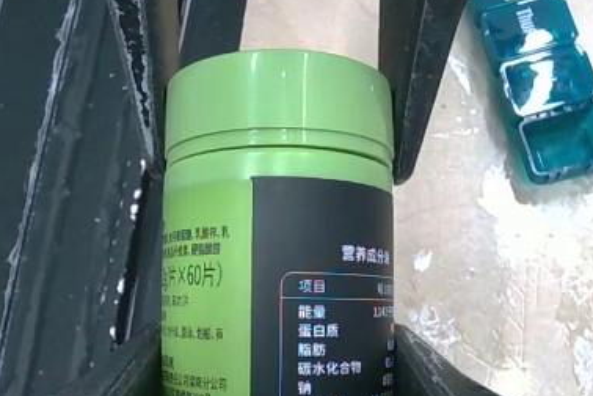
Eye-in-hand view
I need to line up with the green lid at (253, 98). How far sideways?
left: 0.5 cm
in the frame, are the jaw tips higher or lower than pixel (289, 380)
higher
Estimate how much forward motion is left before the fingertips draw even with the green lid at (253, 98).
1.5 cm
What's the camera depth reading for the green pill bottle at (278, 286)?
11.1 cm
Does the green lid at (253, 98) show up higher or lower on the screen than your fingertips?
higher
